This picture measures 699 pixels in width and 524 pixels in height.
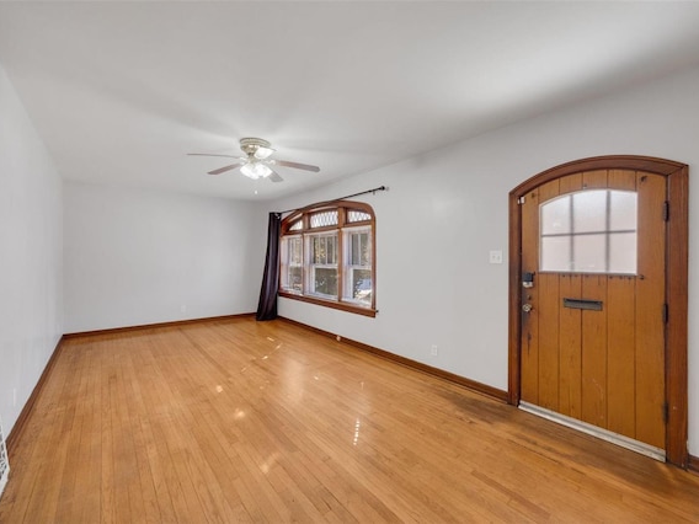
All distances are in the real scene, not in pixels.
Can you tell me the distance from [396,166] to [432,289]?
5.41ft

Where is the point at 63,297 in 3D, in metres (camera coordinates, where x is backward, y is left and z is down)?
(-5.20, 4.52, 0.55)

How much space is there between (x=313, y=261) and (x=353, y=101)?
3.98m

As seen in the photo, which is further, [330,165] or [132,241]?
[132,241]

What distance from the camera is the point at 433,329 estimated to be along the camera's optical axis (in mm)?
3604

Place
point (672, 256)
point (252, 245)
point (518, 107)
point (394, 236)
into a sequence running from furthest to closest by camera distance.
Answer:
point (252, 245) → point (394, 236) → point (518, 107) → point (672, 256)

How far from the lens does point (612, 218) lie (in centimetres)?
232

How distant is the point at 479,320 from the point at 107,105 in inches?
146

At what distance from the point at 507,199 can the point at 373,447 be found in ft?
7.82

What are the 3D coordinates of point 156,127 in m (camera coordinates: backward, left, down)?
(-2.97, 1.75, -1.23)

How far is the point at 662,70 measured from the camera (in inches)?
79.1

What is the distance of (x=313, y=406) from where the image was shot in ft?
9.54

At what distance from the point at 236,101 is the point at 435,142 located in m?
1.95

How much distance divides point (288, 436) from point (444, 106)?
2.83 m

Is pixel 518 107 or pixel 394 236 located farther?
pixel 394 236

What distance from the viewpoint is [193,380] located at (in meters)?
3.52

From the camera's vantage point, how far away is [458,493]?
5.97 feet

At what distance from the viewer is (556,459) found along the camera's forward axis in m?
2.12

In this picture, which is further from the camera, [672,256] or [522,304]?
[522,304]

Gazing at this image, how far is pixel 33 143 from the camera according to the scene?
9.95 ft

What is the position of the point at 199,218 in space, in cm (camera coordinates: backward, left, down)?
(-647, 297, -87)

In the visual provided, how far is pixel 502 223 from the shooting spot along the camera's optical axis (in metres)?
2.97

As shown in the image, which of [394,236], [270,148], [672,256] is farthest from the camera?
[394,236]
